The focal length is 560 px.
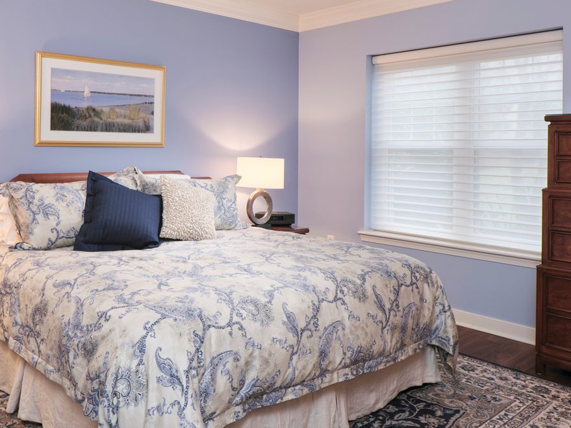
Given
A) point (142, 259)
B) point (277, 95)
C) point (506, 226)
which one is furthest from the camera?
point (277, 95)

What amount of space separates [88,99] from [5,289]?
1.66 m

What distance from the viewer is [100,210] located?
3.18 metres

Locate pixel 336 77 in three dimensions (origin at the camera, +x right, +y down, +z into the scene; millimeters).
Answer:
(438, -1227, 5191)

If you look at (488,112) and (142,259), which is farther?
(488,112)

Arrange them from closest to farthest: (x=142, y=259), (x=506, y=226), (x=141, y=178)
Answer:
(x=142, y=259)
(x=141, y=178)
(x=506, y=226)

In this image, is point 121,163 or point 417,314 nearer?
point 417,314

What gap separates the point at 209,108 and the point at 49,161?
149 centimetres

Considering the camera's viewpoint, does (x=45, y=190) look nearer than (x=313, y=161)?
Yes

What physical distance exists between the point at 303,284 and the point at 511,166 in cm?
250

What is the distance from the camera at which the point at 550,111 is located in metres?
4.11

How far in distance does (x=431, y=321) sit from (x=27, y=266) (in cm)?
210

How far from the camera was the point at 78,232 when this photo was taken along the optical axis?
321 centimetres

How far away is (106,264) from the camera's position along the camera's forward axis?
2636 mm

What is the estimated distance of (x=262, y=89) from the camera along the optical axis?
16.8 feet

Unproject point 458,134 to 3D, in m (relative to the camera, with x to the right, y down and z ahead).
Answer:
(1.33, -0.62, 4.61)

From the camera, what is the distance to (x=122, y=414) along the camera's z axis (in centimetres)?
174

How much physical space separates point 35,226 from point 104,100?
1264 millimetres

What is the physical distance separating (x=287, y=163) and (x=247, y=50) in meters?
1.12

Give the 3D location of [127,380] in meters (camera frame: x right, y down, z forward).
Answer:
(-0.51, 0.54, 1.77)

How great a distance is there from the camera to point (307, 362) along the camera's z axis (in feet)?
7.60

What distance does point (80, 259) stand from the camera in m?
2.76

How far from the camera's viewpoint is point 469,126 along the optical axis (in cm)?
454
